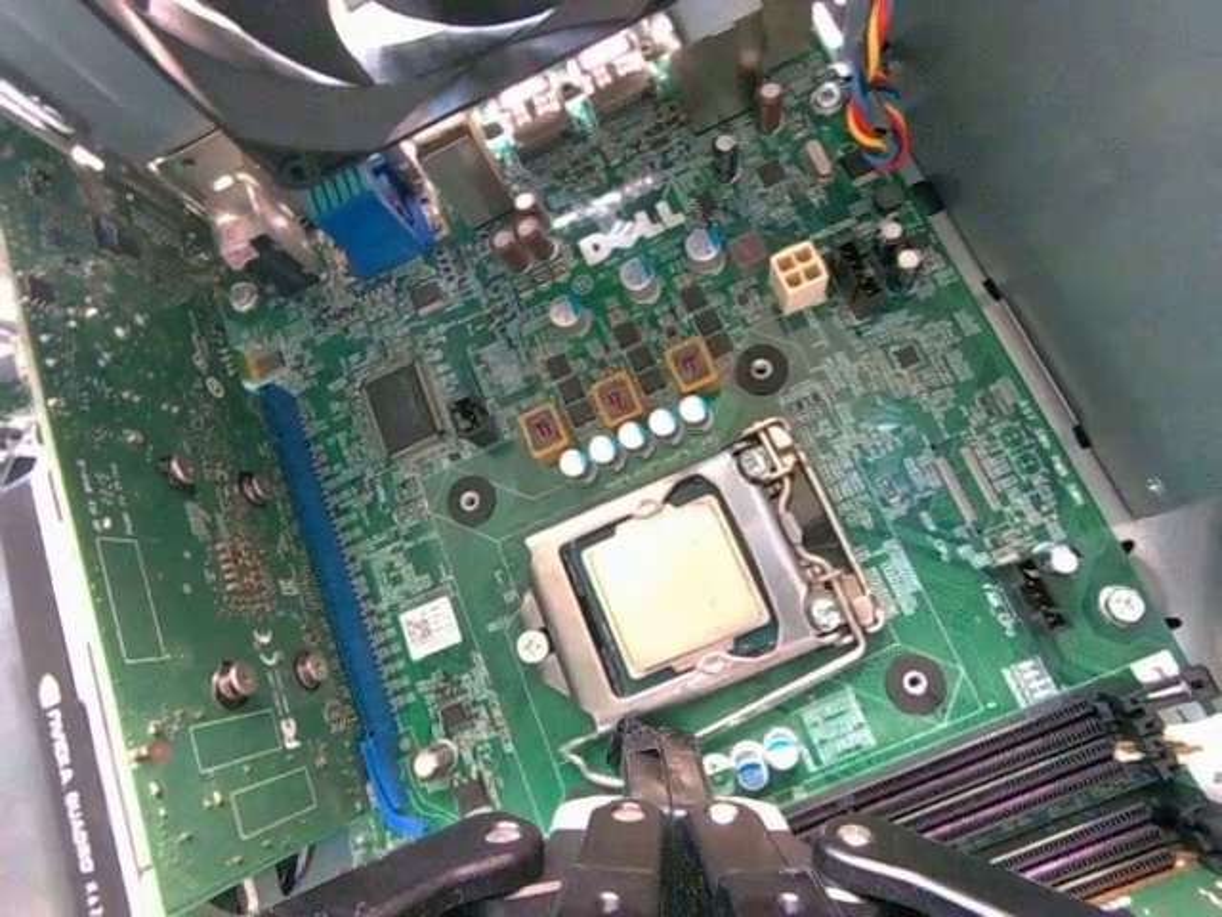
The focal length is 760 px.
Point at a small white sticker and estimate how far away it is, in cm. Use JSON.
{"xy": [430, 625], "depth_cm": 17.8}
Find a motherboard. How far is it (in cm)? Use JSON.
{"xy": [694, 453], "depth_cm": 17.4}
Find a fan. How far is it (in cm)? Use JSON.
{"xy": [316, 85], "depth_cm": 13.3}
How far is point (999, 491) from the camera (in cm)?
16.1
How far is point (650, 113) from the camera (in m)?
0.194
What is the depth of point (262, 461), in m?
0.173
